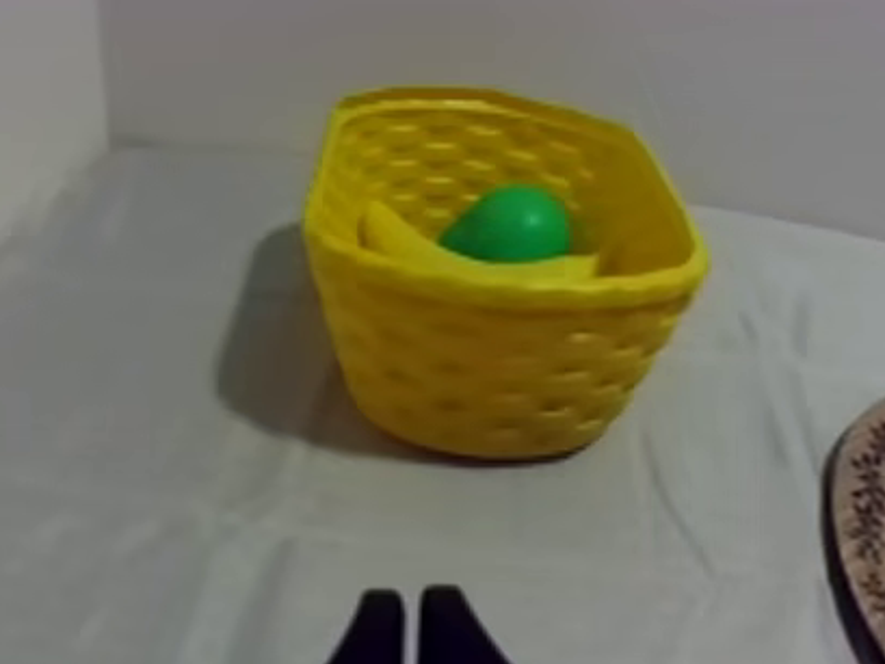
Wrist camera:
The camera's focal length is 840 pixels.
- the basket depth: 37.1 cm
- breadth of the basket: 17.5 cm
